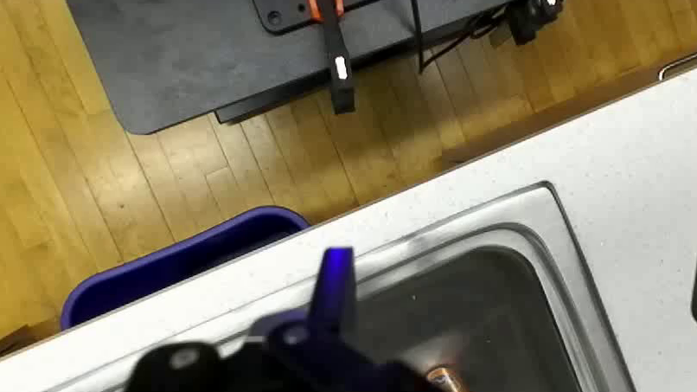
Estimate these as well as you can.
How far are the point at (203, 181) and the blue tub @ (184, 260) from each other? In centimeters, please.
45cm
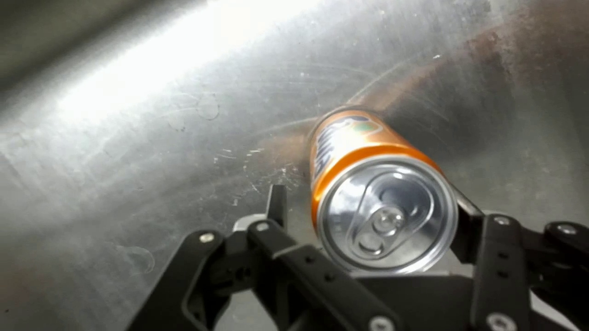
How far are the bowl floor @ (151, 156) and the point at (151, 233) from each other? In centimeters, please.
6cm
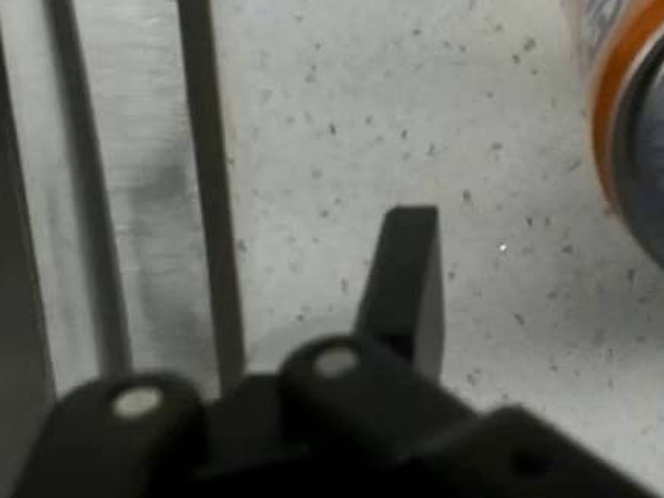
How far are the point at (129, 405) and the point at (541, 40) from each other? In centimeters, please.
17cm
